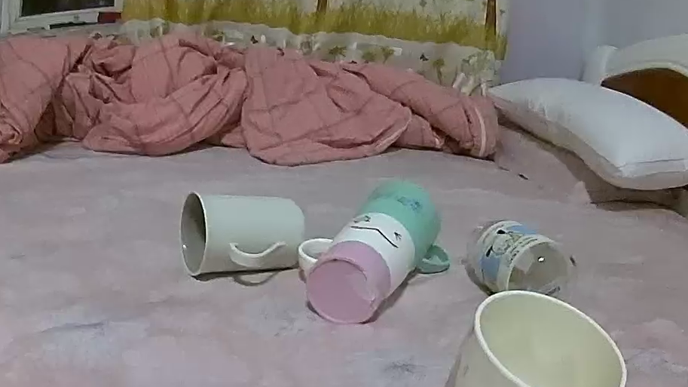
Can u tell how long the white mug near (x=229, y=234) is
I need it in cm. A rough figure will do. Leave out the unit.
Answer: 13
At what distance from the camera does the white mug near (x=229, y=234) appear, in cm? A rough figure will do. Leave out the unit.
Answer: 43
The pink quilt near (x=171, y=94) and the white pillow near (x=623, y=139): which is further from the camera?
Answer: pink quilt
